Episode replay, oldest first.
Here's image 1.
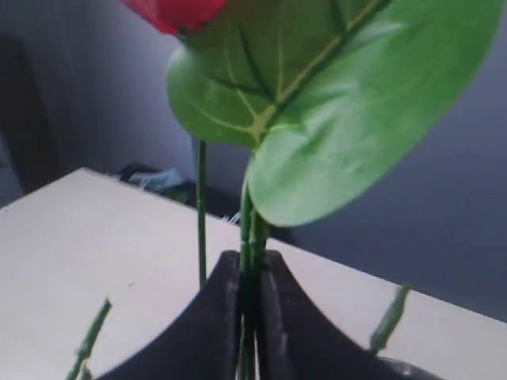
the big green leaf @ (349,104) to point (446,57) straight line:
2.0 cm
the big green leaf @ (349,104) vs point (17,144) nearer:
the big green leaf @ (349,104)
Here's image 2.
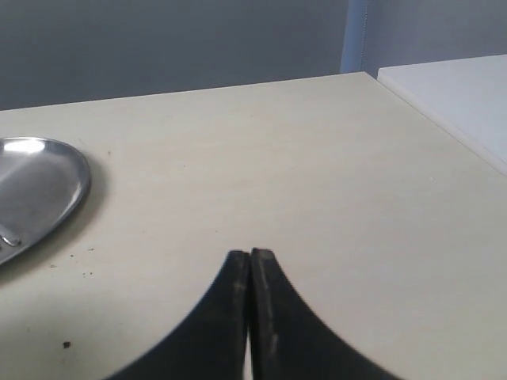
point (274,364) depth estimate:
6.3 cm
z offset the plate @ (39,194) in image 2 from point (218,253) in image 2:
7.6 cm
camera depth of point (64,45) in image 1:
145.6 cm
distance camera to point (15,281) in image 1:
63.1 cm
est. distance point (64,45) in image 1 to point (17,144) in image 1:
57.0 cm
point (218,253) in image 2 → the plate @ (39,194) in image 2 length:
21.9 cm
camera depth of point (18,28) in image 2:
75.7 cm
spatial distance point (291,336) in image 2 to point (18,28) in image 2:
87.8 cm
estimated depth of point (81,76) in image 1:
147.5 cm
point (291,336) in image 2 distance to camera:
7.3 cm
